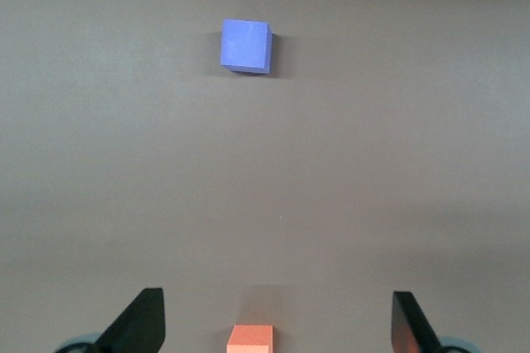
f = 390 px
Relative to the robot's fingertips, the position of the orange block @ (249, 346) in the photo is lower.
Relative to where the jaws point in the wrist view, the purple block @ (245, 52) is 15.6 cm up.
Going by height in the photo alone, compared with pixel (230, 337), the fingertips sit higher.
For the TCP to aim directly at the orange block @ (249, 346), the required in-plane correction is 6.8 cm to the left and 25.6 cm down.
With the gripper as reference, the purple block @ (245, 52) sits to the left.
